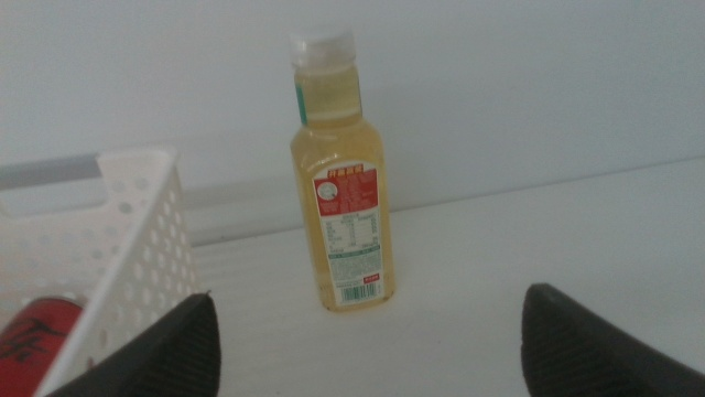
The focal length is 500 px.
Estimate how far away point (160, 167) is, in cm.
33.2
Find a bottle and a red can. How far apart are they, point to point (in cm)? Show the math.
Bottle: pixel (336, 142), depth ≈ 31.0 cm
Red can: pixel (33, 336), depth ≈ 31.5 cm
Gap across the image ≈ 22.7 cm
Depth gap = 31.5 - 31.0 = 0.5 cm
Distance = sqrt(gap across the image^2 + depth gap^2) = sqrt(22.7^2 + 0.5^2) = 22.7 cm
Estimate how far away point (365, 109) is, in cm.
46.0
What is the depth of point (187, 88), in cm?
42.8
